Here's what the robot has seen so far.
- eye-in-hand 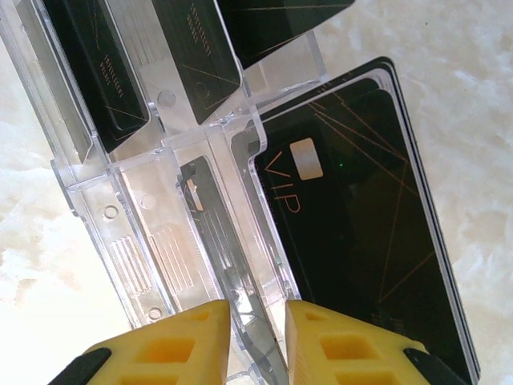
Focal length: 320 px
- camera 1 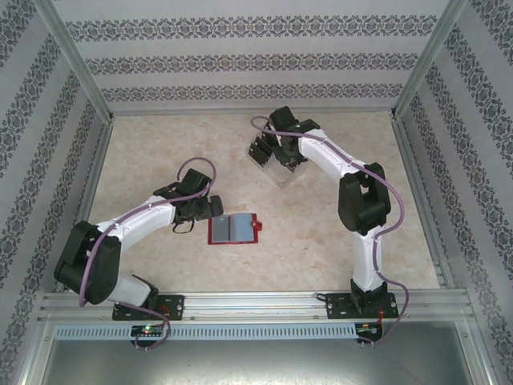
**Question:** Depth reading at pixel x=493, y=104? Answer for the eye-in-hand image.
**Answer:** approx. 213 mm

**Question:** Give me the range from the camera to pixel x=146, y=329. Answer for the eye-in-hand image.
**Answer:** approx. 72 mm

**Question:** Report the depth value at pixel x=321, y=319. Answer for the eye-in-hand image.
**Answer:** approx. 76 mm

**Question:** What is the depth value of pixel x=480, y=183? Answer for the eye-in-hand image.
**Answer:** approx. 216 mm

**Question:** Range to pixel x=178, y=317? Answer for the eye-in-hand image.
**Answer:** approx. 78 mm

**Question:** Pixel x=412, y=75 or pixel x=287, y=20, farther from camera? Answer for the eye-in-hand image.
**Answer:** pixel x=412, y=75

